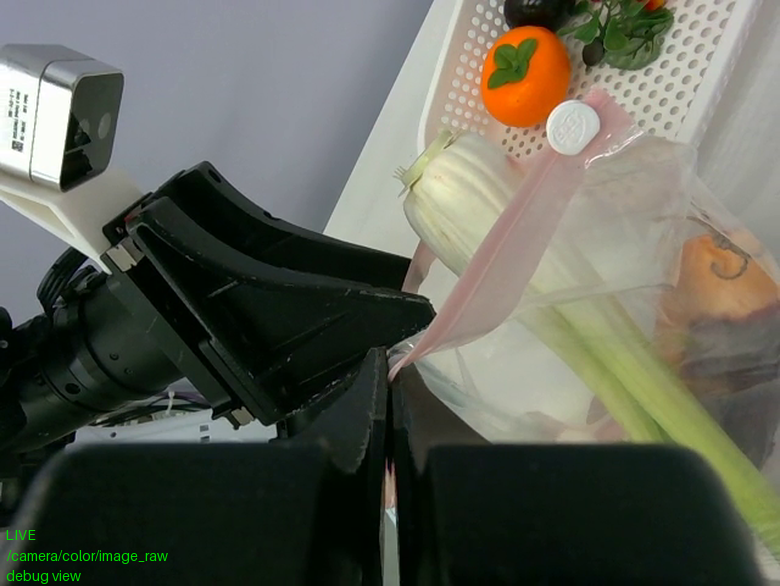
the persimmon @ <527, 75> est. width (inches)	3.1
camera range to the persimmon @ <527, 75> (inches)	15.9
